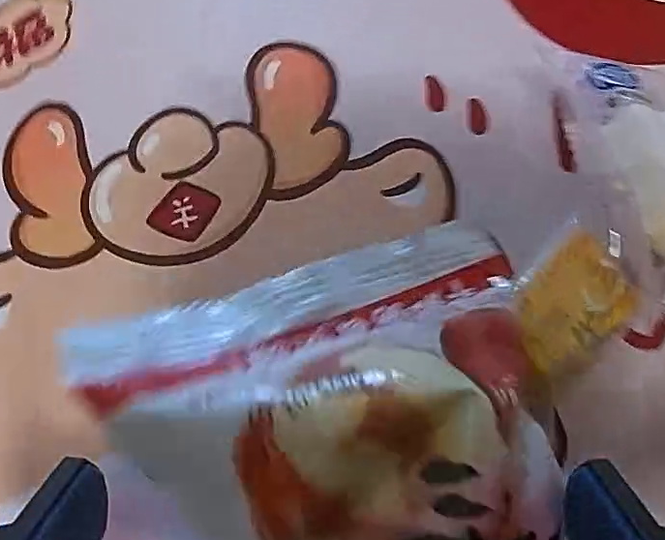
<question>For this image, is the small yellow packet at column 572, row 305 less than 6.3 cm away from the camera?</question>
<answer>No</answer>
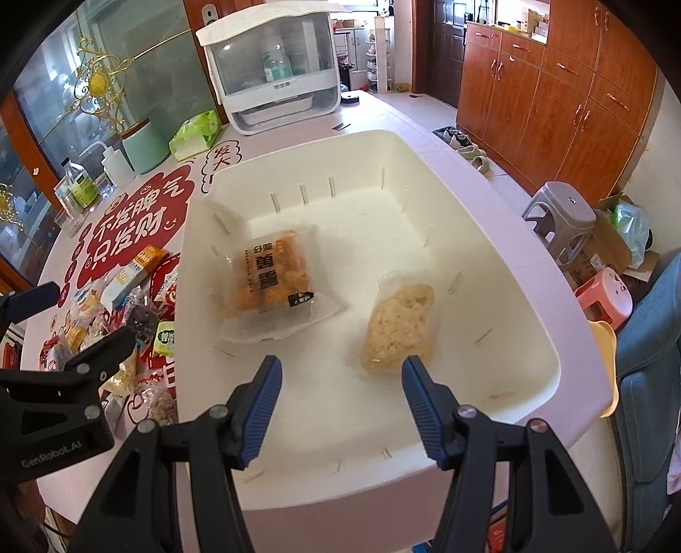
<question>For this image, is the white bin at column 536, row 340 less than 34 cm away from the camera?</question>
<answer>Yes</answer>
